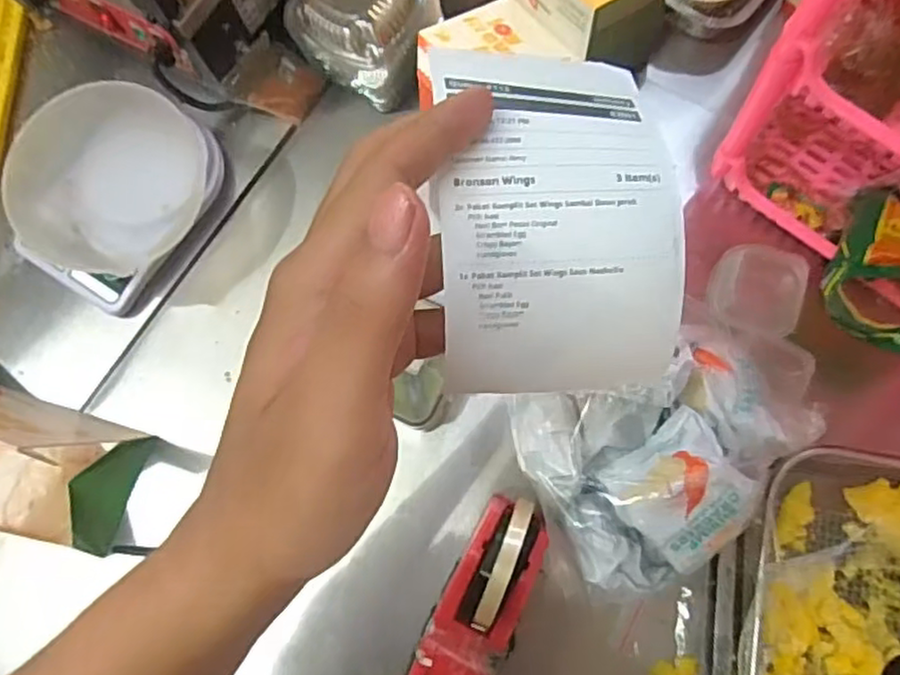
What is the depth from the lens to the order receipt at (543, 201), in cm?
22.3
